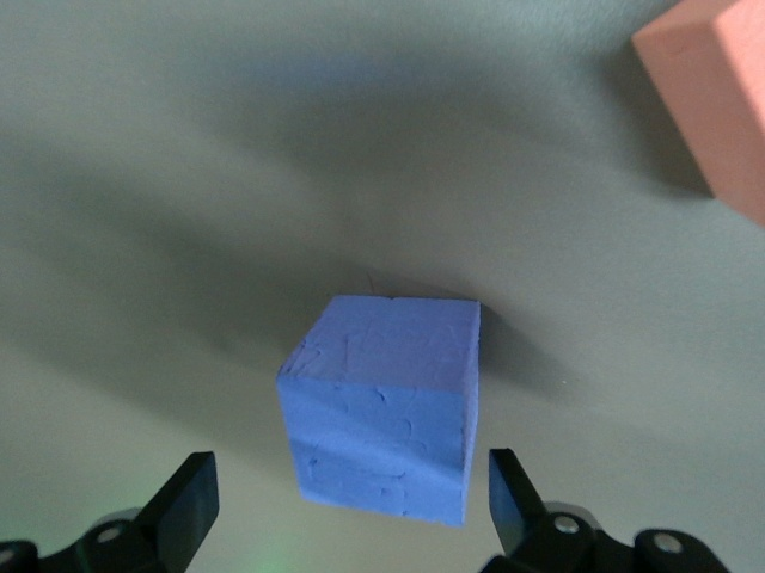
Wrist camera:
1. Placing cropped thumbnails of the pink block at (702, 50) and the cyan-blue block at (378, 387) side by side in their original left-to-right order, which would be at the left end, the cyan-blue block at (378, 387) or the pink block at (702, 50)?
the cyan-blue block
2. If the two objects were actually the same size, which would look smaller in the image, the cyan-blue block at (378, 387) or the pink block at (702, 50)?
the cyan-blue block
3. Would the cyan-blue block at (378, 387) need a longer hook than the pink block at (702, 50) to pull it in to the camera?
yes
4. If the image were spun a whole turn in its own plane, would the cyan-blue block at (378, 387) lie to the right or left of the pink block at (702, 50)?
left
